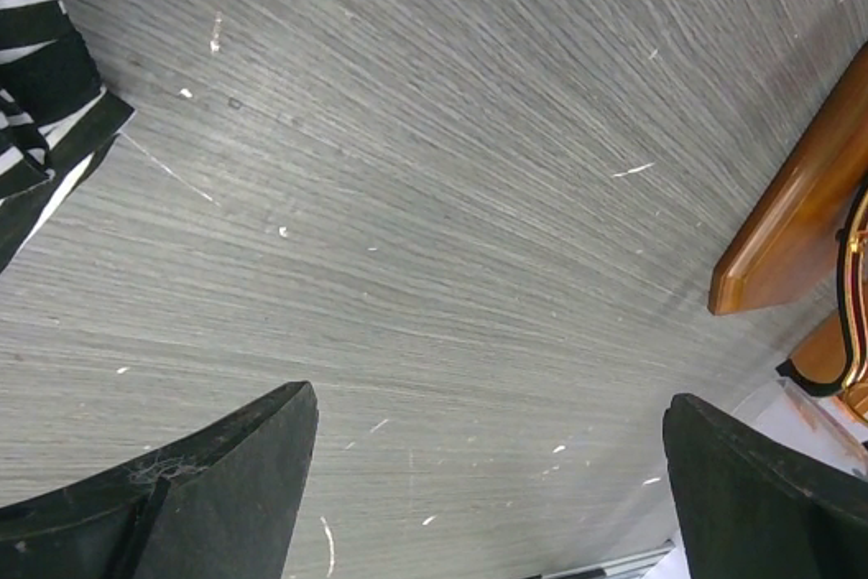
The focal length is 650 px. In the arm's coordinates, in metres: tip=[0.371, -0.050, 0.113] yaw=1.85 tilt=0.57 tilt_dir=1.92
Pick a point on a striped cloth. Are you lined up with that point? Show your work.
Striped cloth: at (45, 119)
Where the gripper would land: (320, 172)
Error right in the picture ≈ -0.060 m
Error up in the picture ≈ 0.047 m
Picture right, in the arm's axes = (cos(yaw), sin(yaw)) = (cos(1.85), sin(1.85)) = (-0.276, 0.961)
Picture up, in the arm's axes = (-sin(yaw), cos(yaw)) = (-0.961, -0.276)
Move = error right * picture right + error up * picture up = -0.060 * (-0.276, 0.961) + 0.047 * (-0.961, -0.276) = (-0.029, -0.071) m
New position = tip + move = (0.371, -0.050) + (-0.029, -0.071) = (0.342, -0.121) m
Distance to move = sqrt((-0.029)^2 + (-0.071)^2) = 0.077 m
Lined up (within 0.02 m)? 0.077 >= 0.02, so no
